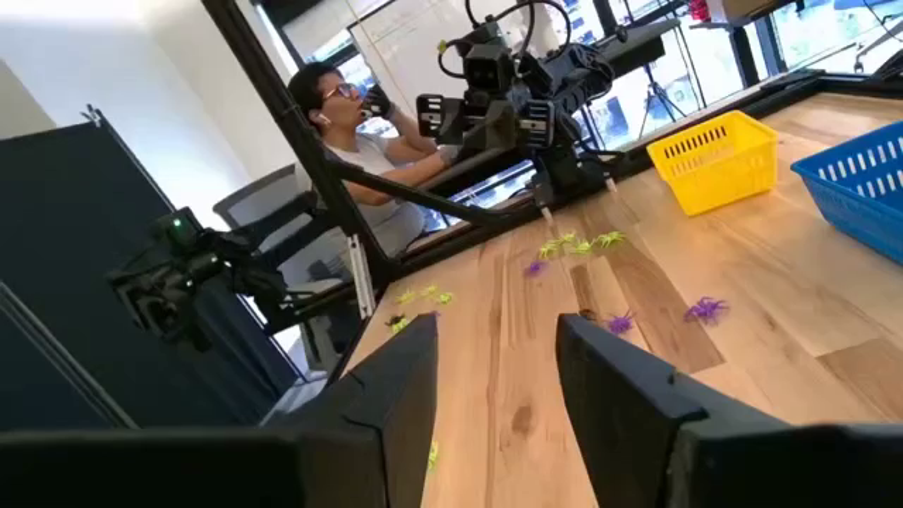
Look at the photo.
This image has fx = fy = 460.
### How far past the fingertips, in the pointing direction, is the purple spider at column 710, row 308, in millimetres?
About 236 mm, forward only.

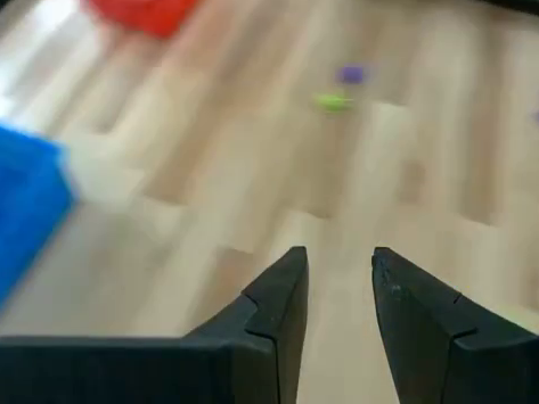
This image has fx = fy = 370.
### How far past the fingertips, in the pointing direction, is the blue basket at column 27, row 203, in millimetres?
About 137 mm, forward only.

